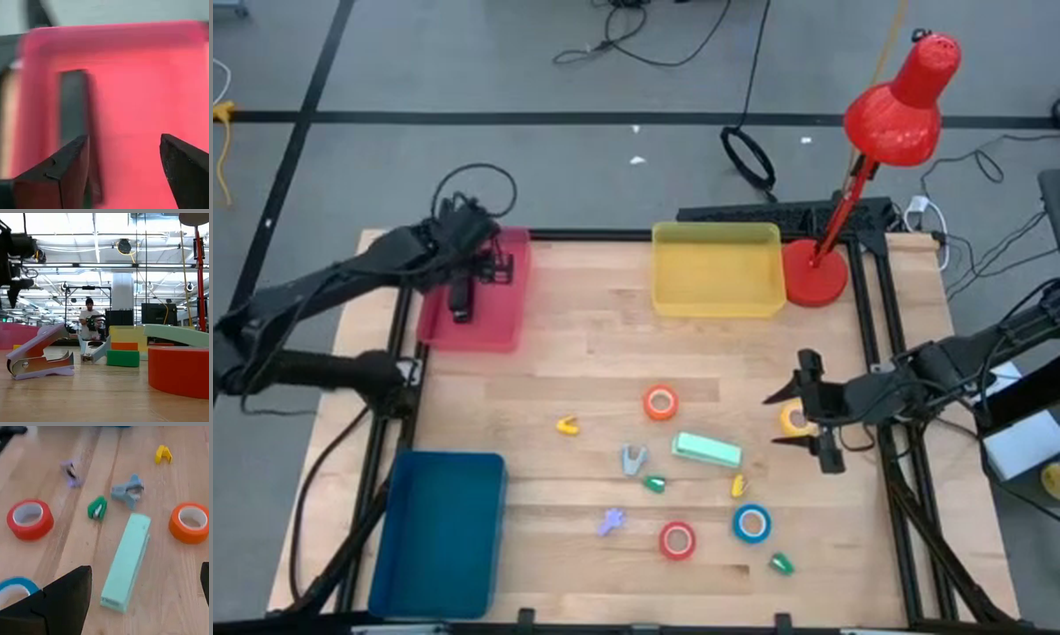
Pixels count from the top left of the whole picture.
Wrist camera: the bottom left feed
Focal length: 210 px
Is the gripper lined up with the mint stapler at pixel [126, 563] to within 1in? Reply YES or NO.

NO

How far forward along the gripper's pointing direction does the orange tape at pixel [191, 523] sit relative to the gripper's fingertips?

22.2cm

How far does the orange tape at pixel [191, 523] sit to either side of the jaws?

Right: 9.3cm

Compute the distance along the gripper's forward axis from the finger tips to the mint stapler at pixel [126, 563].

11.9cm

